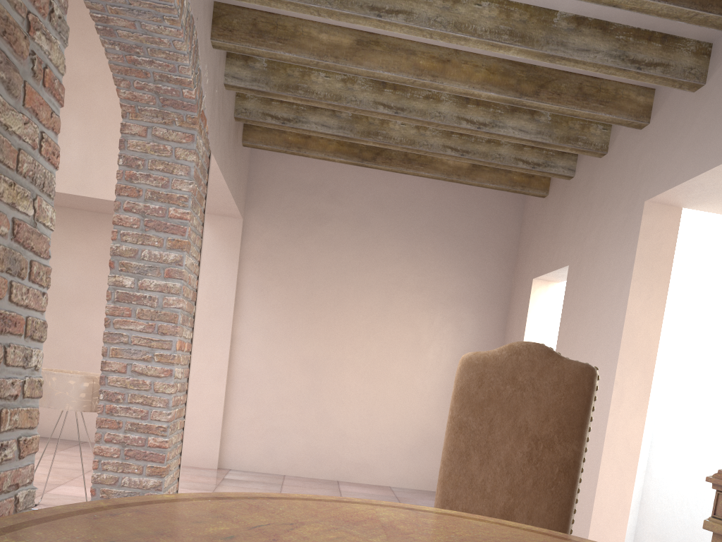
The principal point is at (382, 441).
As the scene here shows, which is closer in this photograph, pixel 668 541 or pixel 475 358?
pixel 475 358

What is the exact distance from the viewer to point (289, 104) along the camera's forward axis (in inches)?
177

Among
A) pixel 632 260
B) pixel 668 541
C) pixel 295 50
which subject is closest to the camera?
pixel 295 50

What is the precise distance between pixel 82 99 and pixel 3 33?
486 cm

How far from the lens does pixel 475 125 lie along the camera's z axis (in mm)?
4150

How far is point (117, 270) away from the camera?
11.3 ft

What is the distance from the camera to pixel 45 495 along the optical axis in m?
4.16

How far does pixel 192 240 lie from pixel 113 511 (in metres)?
2.75

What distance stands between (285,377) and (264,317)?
22.7 inches

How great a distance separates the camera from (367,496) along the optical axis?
551cm

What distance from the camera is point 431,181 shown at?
5.83 metres

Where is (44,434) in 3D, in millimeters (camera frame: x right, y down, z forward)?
(-3374, -75, 6368)

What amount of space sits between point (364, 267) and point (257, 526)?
16.2 feet

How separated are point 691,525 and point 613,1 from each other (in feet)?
20.9

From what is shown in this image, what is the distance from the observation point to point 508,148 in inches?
186

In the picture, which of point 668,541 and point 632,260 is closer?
point 632,260

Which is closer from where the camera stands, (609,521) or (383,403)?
(609,521)

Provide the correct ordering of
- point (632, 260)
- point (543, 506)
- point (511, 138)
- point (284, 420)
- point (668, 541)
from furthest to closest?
point (668, 541) → point (284, 420) → point (511, 138) → point (632, 260) → point (543, 506)

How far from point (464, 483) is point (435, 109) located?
9.80ft

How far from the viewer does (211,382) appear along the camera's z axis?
5.75m

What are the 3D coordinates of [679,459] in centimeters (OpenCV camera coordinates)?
(374, 22, 805)

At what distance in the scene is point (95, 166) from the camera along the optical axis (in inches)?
216

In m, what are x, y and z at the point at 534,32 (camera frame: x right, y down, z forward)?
(0.73, -1.98, 3.09)
